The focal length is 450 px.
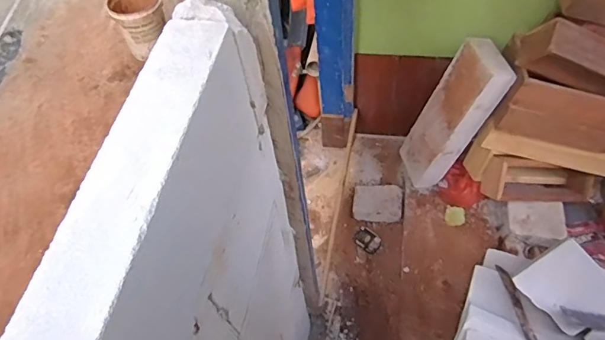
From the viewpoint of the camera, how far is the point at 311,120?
7.519ft

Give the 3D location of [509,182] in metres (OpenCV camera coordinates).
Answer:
(0.830, 0.049, 1.812)

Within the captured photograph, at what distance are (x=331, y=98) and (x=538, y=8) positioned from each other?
2.713 feet

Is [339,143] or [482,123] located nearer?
[482,123]

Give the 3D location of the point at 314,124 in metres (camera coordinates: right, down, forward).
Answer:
(0.061, -0.228, 2.275)

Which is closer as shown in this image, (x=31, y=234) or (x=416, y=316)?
(x=416, y=316)

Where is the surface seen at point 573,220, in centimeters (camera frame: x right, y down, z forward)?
(107.1, 19.7, 178.3)

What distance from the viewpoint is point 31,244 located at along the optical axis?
2248 millimetres

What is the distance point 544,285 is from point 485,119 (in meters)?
0.584

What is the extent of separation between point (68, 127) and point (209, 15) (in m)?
2.417

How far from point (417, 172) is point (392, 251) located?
0.342 metres

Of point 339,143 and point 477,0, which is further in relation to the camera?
point 339,143

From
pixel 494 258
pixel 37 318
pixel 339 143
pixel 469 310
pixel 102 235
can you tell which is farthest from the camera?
pixel 339 143

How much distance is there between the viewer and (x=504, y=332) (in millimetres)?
1204

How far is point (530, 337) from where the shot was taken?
46.66 inches

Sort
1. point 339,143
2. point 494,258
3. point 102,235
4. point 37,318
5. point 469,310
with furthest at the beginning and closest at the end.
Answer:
point 339,143
point 494,258
point 469,310
point 102,235
point 37,318

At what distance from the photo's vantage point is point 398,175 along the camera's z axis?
2.051m

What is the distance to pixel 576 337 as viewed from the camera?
120.4cm

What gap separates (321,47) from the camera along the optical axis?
1.702m

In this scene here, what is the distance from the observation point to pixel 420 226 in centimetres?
180.0

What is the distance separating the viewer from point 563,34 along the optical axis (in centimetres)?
127.4

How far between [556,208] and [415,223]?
532mm

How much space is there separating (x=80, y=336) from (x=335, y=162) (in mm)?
1847
